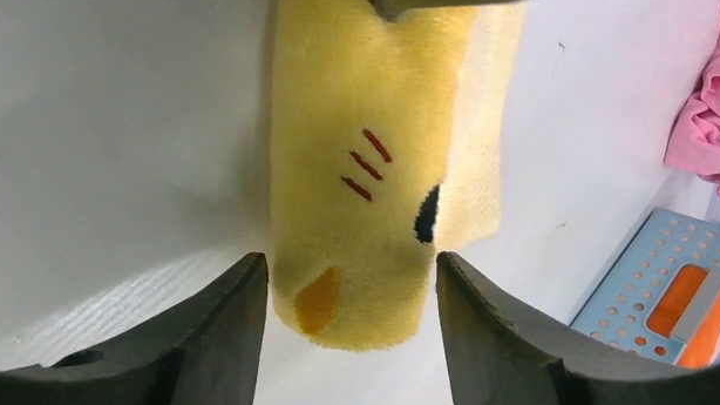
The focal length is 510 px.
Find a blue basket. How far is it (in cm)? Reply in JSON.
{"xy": [678, 242], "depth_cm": 46.2}
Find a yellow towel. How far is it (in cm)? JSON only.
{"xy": [378, 81], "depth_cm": 13.0}
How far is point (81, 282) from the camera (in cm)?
12.9
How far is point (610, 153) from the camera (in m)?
0.359
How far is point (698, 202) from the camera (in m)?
0.651
